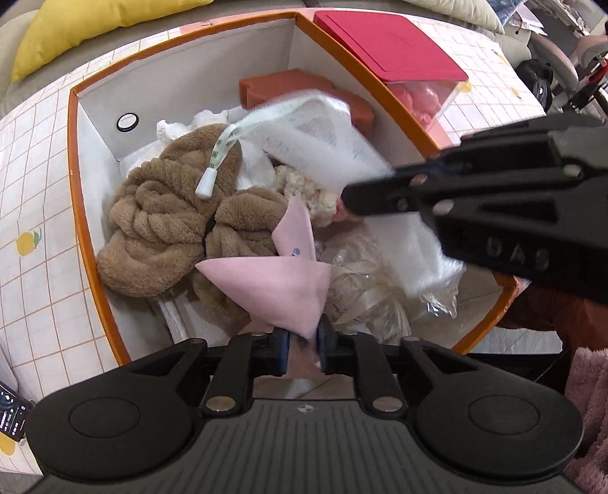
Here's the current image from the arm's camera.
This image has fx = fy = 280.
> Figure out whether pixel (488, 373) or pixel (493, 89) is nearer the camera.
pixel (488, 373)
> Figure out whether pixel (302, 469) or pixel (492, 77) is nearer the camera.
pixel (302, 469)
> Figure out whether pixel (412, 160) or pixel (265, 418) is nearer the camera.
pixel (265, 418)
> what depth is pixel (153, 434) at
about 1.7 inches
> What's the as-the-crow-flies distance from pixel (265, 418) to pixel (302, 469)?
about 0.7 inches
